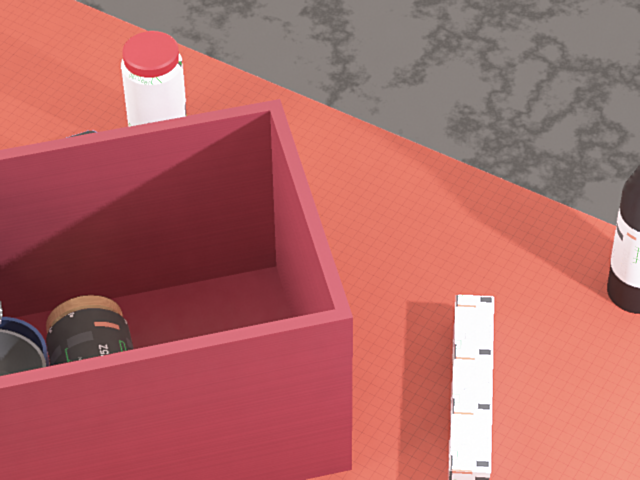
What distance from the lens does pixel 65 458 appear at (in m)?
1.62

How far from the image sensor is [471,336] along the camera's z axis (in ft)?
5.87

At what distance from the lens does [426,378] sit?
5.938 ft

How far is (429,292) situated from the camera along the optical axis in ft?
6.16

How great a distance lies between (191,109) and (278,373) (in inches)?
20.16

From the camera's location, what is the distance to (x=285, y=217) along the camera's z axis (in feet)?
5.80

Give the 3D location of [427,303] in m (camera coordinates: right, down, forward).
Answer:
(0.104, 0.061, 1.869)

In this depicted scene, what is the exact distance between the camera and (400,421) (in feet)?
5.83

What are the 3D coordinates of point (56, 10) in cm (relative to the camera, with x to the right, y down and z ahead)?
(-29.3, -25.5, 214.8)

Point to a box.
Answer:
[471,389]

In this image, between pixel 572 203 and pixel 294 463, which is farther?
pixel 572 203

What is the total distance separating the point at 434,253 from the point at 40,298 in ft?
1.27

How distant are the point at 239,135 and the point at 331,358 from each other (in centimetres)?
25.0

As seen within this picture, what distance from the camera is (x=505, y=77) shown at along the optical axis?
3.42 meters

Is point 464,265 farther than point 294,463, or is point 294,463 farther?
point 464,265

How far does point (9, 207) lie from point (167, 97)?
254mm

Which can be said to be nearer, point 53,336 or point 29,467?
point 29,467

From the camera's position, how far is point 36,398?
1554 millimetres
